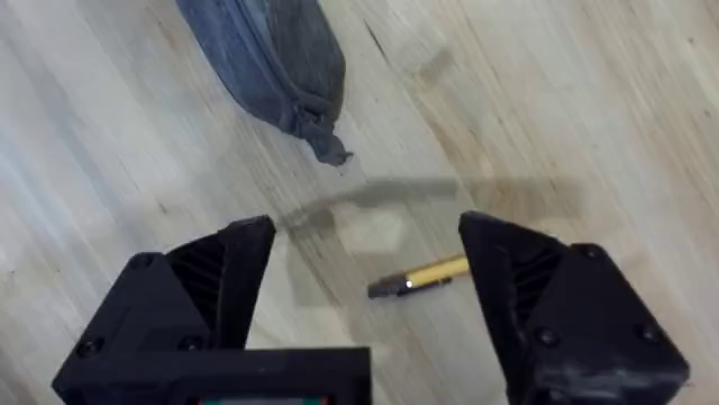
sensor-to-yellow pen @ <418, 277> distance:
31 cm
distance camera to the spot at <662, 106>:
30 cm
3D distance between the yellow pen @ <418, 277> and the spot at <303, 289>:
9 cm
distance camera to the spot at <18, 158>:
33 cm
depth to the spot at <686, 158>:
30 cm
